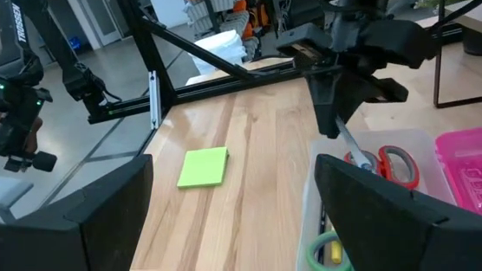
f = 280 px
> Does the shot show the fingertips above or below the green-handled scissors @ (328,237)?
above
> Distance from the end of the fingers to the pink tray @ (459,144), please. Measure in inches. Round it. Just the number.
14
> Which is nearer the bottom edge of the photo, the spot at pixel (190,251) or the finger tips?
the spot at pixel (190,251)
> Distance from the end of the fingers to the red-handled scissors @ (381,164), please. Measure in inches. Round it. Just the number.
12
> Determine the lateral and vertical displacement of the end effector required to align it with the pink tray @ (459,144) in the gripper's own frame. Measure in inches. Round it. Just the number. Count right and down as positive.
[11, 3]
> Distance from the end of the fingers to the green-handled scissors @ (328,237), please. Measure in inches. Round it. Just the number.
9
